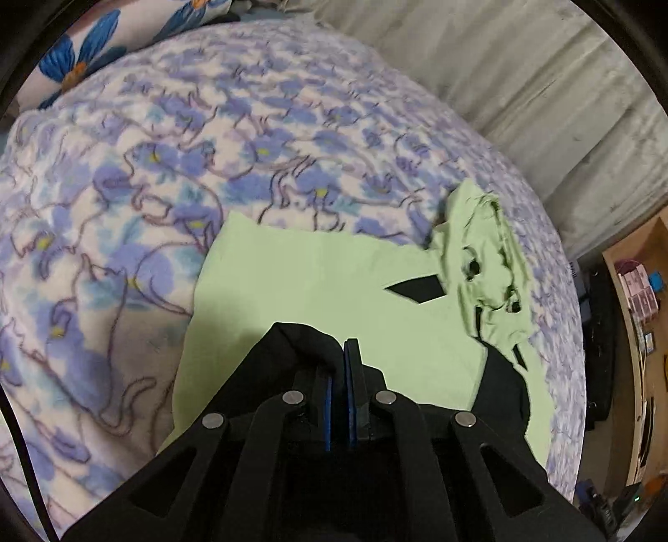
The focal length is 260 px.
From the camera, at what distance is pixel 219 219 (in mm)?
197

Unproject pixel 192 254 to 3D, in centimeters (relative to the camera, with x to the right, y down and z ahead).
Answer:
(-10.1, -2.0, 16.7)

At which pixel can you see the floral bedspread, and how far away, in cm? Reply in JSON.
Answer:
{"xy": [125, 175], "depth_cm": 15.6}

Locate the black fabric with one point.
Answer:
(301, 338)

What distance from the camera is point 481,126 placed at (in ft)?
2.763

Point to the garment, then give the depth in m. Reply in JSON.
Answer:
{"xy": [326, 284], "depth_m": 0.205}

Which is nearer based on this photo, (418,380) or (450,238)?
(418,380)

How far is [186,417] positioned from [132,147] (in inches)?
9.51

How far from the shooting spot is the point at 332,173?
0.904 ft

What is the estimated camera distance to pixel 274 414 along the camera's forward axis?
7.0cm

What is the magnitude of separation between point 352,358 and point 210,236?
149 mm

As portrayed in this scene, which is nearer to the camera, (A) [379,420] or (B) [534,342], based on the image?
(A) [379,420]

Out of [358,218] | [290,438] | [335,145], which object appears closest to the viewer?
[290,438]

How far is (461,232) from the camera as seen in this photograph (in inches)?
11.40

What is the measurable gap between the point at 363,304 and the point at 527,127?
3.967 ft

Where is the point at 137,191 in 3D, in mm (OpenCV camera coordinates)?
(-162, -77, 160)

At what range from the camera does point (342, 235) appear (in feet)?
0.779

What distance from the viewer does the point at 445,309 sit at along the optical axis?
0.246 meters

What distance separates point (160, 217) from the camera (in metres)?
0.164

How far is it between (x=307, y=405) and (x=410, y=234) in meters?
0.256
